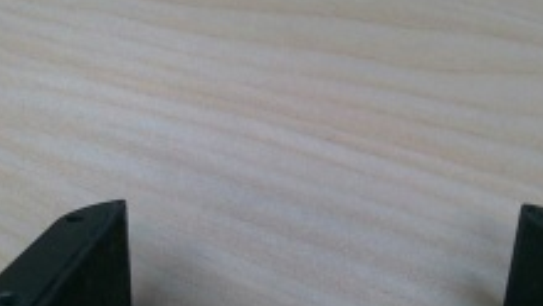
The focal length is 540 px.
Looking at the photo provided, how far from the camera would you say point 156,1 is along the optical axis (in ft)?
0.497

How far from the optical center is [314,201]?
0.381 feet

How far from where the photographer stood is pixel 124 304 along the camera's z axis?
0.094m

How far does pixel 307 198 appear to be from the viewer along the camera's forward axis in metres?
0.116

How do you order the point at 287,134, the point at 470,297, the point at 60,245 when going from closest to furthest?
the point at 60,245 → the point at 470,297 → the point at 287,134

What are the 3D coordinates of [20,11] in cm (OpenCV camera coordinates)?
(-6.9, -3.9, 14.9)

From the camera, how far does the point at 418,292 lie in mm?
105

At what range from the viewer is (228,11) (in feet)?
0.490

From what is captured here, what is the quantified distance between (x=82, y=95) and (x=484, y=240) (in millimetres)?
99

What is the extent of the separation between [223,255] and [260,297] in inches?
0.46

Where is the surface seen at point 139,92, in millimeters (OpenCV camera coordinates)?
(-32, -15, 133)

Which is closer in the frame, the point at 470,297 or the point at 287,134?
the point at 470,297

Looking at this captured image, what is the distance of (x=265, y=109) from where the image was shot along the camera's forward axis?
0.130 metres

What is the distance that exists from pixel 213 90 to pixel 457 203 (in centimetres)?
6.3

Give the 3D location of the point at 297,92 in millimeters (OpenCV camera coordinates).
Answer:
(6, -15, 133)

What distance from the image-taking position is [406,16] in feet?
0.490

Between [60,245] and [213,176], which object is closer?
[60,245]

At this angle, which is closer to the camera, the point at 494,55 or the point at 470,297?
the point at 470,297

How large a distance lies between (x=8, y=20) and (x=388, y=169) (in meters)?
0.108

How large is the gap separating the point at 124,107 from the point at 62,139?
16mm

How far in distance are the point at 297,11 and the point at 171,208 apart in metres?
0.068

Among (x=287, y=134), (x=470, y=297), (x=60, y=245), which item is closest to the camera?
(x=60, y=245)

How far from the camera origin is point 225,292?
10.4 cm
